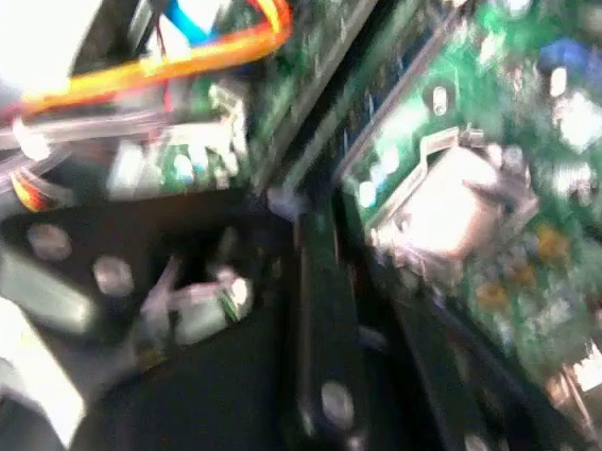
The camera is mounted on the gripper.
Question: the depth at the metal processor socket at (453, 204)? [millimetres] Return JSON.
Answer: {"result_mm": 177}

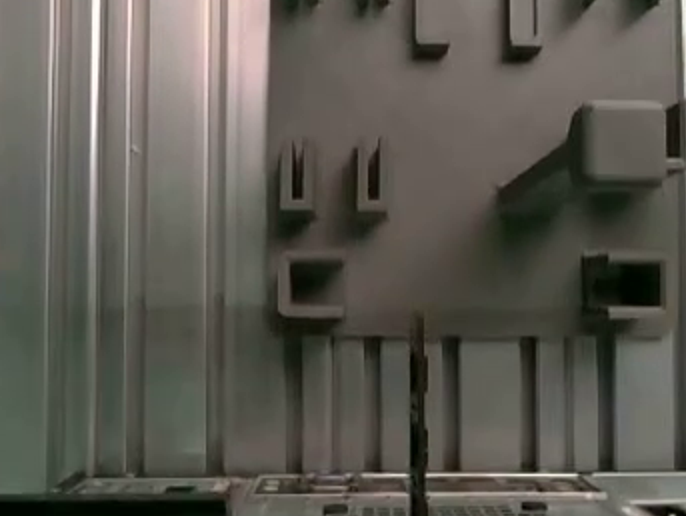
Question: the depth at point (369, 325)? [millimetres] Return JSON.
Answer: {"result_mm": 395}

